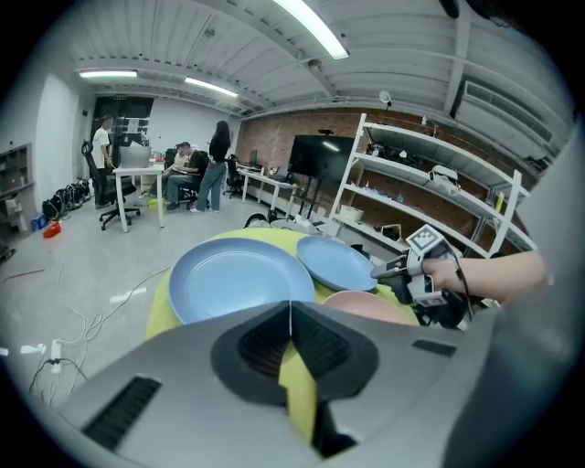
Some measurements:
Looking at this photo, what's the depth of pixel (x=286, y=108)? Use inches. 103.0 inches.
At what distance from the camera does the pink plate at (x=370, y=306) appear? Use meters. 0.250 meters.
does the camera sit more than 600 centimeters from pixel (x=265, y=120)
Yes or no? No.
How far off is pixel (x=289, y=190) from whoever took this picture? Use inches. 118.1 inches.
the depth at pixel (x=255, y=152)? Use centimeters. 311.6 centimeters.
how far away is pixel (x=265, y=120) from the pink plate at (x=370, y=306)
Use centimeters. 466.9 centimeters.
